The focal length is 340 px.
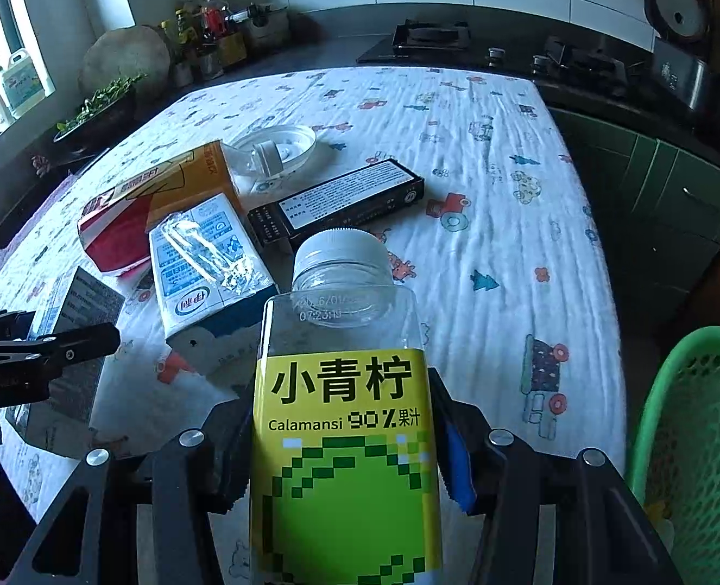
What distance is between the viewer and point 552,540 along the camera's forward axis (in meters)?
0.103

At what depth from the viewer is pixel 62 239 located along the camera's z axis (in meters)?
0.313

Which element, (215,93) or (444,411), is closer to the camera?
(444,411)

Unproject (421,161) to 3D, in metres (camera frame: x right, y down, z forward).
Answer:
(0.057, -0.119, 0.288)

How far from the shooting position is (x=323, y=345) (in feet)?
0.322

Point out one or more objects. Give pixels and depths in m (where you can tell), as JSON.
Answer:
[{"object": "green basket", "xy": [714, 464]}, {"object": "juice bottle", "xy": [345, 443], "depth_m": 0.080}]

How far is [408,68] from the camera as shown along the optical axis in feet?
1.669

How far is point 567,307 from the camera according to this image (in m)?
0.177

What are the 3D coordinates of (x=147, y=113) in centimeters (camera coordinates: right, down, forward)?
(-55.7, -47.8, 66.2)

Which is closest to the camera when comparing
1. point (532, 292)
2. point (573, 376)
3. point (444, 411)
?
point (444, 411)

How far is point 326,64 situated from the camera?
633 millimetres

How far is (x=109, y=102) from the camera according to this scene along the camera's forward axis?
0.545m

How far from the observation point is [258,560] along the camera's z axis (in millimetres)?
61

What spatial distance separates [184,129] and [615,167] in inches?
34.11

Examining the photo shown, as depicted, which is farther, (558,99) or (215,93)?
(215,93)

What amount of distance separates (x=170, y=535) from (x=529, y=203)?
0.285 m

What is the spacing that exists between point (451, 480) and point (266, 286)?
12.0 centimetres

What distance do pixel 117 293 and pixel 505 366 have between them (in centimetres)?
23.0
